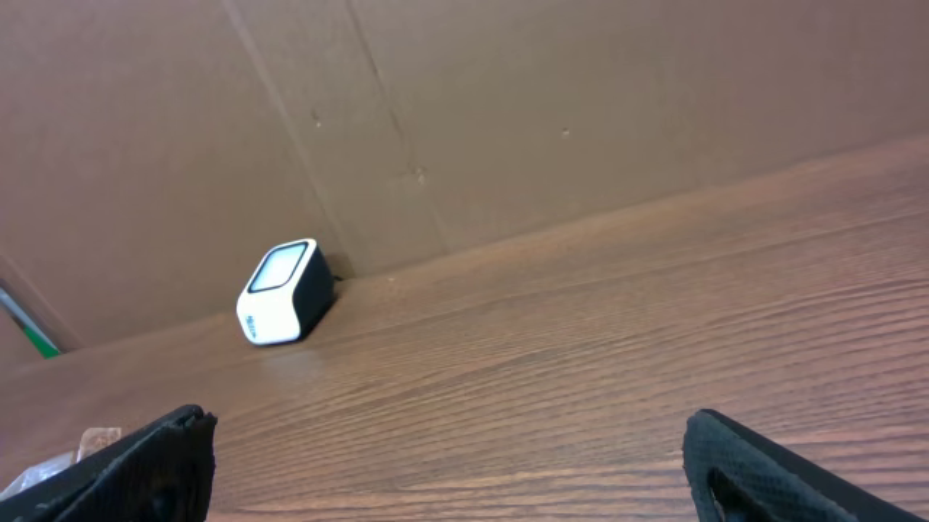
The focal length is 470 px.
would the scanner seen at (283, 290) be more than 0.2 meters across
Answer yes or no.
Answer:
No.
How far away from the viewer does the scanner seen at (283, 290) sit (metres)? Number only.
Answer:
0.567
